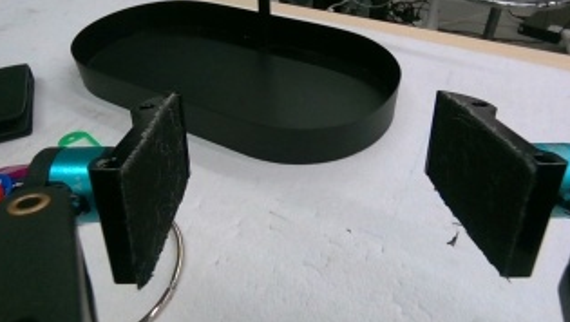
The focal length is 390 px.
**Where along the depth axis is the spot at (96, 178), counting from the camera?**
around 7.4 centimeters

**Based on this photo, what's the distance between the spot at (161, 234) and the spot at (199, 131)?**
around 18.8 centimeters

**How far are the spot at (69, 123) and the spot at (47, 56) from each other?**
around 13.6 centimeters

